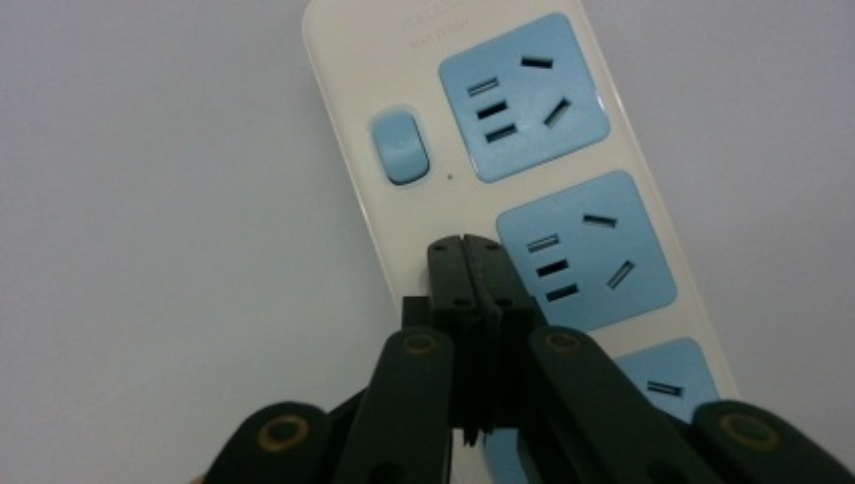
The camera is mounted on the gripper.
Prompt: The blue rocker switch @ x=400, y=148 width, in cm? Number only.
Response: 1.1

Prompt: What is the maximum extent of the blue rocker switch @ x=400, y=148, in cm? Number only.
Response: 1.8

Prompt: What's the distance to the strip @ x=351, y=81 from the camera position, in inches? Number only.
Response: 4.6

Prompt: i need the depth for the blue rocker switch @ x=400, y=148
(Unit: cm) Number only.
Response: 11.2

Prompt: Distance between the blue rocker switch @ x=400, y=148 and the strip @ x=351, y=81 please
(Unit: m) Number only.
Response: 0.023

